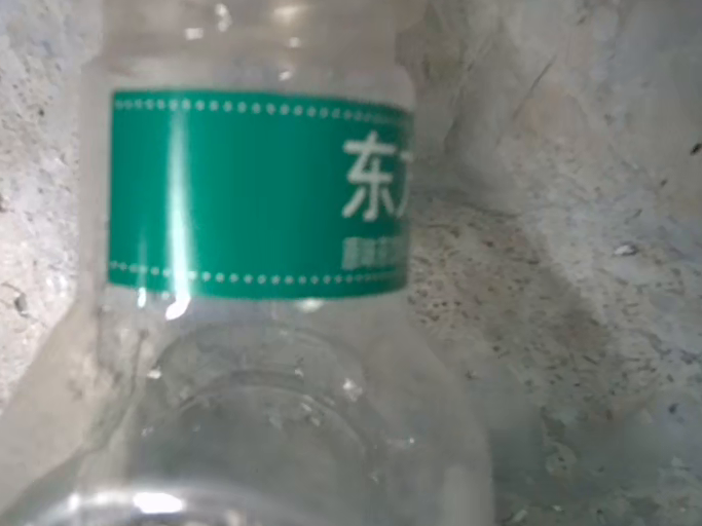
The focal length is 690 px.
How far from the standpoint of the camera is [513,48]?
11.3 cm

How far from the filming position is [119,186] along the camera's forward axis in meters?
0.072

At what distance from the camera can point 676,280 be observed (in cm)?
11.7

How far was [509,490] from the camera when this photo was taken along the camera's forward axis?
12.0cm

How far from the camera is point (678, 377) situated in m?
0.119

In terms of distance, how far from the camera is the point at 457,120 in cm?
11.4

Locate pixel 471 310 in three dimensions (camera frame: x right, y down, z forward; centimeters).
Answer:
(1.9, 0.7, 11.7)

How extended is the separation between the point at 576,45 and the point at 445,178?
2.7 cm

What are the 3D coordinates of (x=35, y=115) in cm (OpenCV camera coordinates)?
(-5.4, -2.3, 11.2)

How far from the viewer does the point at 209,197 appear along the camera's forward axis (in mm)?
67

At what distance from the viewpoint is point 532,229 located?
116 millimetres

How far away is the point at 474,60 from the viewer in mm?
113

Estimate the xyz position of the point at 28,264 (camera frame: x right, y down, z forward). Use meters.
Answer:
(-0.057, 0.000, 0.115)
